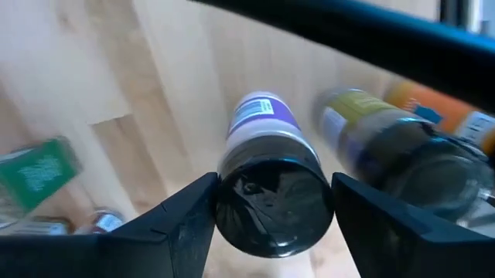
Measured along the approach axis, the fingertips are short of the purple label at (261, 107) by 5.0cm.
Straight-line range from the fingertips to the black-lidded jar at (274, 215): 1.9cm.
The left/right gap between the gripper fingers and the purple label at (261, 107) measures 0.5cm to the left.
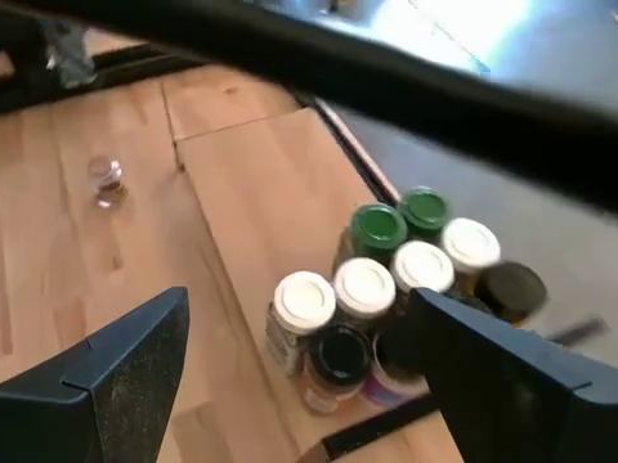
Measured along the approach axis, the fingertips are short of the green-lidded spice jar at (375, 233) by 21.9cm.
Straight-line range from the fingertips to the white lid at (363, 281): 21.4cm.
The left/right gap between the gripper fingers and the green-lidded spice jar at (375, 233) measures 8.0cm to the right.
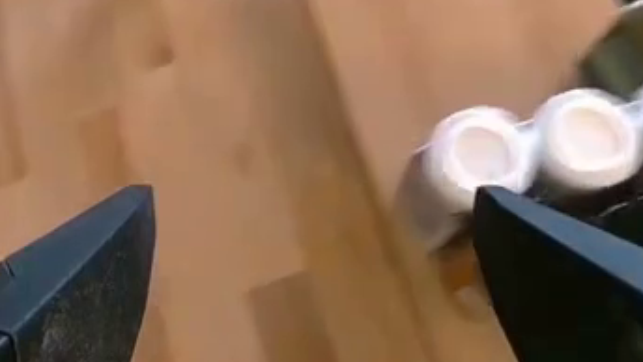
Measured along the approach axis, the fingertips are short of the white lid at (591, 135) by 14.5cm.
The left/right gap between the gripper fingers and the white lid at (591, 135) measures 13.3cm to the right.
